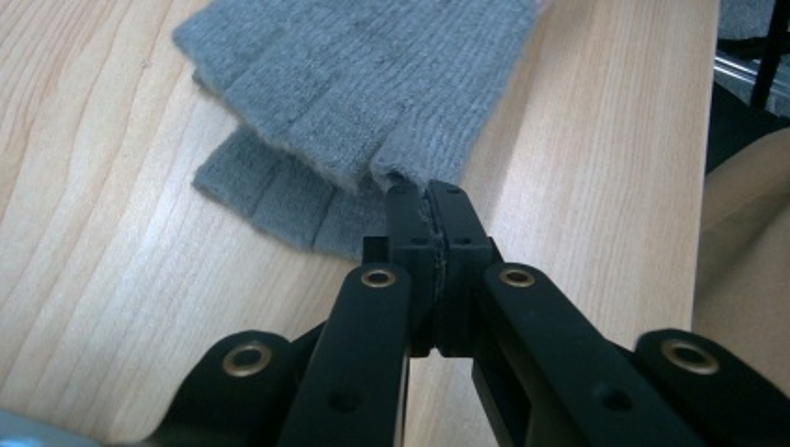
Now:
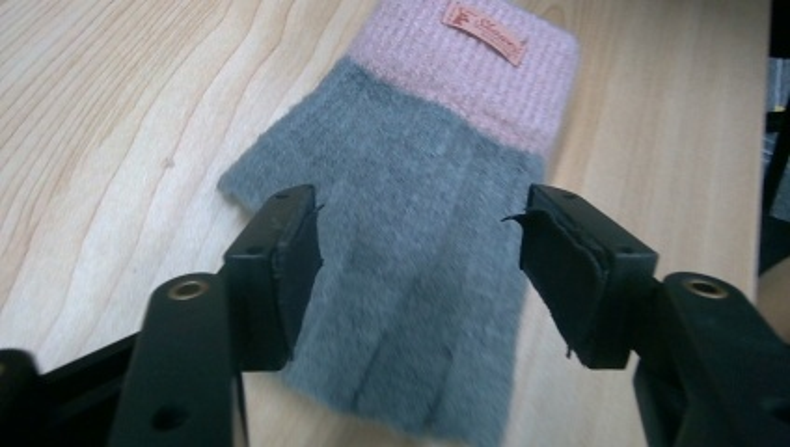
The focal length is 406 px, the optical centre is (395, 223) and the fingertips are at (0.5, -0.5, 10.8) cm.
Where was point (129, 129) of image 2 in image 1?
[106, 36]
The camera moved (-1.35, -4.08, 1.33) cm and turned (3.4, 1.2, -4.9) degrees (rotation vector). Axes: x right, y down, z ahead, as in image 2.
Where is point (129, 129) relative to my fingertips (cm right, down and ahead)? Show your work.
Same point in image 1: (106, 36)
Lens distortion: small
Corrected for the turn = (106, 36) rotated by (-3.4, -1.2, 4.9) degrees = (117, 38)
Disparity in y = 38 - 129 = -91 px
Pixels from centre = 38 - 223 = -185 px
Depth = (focal length × move down - pixels from centre × move ahead) / disparity = (406 × (-4.08) - (-185) × 1.33) / (-91) = (-1656.48 - (-246.05)) / (-91) = -1410.43 / (-91) = 15.5 cm
Right of the camera = (x - centre x) × depth / focal length = (129 - 395) × 15.5 / 406 = -10.2 cm
Down from the camera = (y - centre y) × depth / focal length = (129 - 223) × 15.5 / 406 = -3.6 cm
Offset = (right, down, depth) - fingertips = (-10.2, -3.6, 15.5) - (0.5, -0.5, 10.8) = (-10.7, -3.1, 4.7) cm
Between the fingers? no
